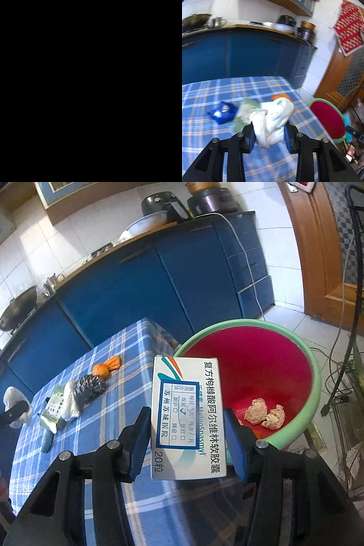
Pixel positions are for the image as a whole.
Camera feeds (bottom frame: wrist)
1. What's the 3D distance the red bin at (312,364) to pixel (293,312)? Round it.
roughly 118cm
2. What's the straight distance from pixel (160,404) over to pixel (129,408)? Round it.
Just about 13cm.
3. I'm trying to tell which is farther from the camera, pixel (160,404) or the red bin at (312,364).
The red bin at (312,364), it's more distant.
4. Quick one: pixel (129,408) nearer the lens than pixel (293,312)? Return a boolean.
True
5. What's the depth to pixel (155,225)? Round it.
Around 58cm.
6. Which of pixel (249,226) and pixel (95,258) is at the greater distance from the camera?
It's pixel (249,226).
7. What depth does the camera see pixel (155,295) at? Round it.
Its depth is about 74cm.
